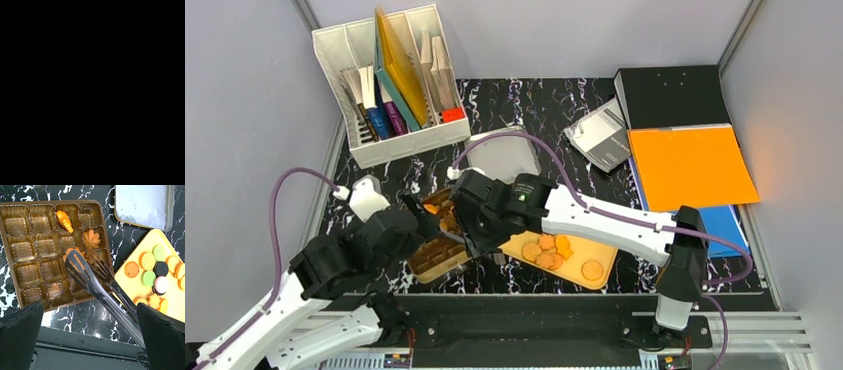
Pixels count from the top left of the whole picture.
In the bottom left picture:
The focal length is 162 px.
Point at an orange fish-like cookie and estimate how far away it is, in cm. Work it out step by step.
Position in the image: (64, 221)
Opposite edges: (58, 210), (71, 232)
Size in pixels = sqrt((71 - 58)^2 + (232 - 210)^2) = 26 px
Real size ≈ 4.2 cm
Distance = focal length * real size / size in pixels = 162 * 4.2 / 26 = 26.2 cm
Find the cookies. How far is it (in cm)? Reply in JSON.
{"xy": [161, 269], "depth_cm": 43.1}
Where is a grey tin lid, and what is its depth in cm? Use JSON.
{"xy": [142, 206], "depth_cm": 41.0}
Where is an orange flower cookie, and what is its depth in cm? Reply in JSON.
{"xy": [91, 238], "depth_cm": 31.4}
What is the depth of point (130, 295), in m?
0.409
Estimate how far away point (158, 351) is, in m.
0.103
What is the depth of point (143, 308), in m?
0.135
